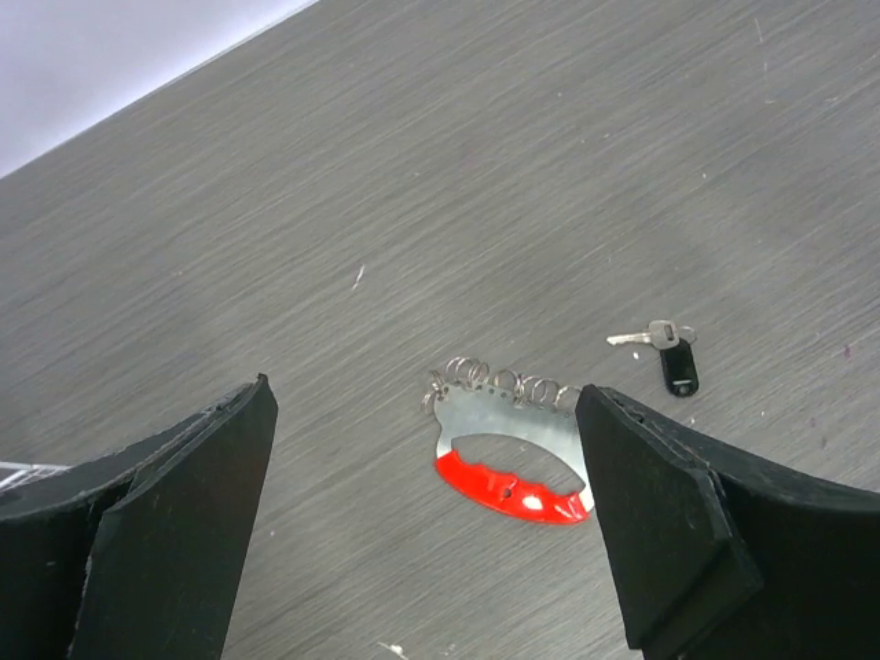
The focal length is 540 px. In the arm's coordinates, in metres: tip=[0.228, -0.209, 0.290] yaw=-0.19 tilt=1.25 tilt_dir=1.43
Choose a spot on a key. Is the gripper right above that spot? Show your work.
Key: at (662, 333)
Spot straight below the gripper: (486, 489)
Error right in the image ~ 0.140 m
Error up in the image ~ 0.113 m
Image right, in the arm's axes = (cos(yaw), sin(yaw)) = (cos(-0.19), sin(-0.19)) = (0.982, -0.189)
Image up, in the arm's axes = (-sin(yaw), cos(yaw)) = (0.189, 0.982)
Move = error right * image right + error up * image up = 0.140 * (0.982, -0.189) + 0.113 * (0.189, 0.982) = (0.159, 0.085) m
Goal = tip + move = (0.228, -0.209) + (0.159, 0.085) = (0.387, -0.124) m
Length of the move = sqrt(0.159**2 + 0.085**2) = 0.180 m
Lined up (within 0.02 m)? 0.180 >= 0.02, so no
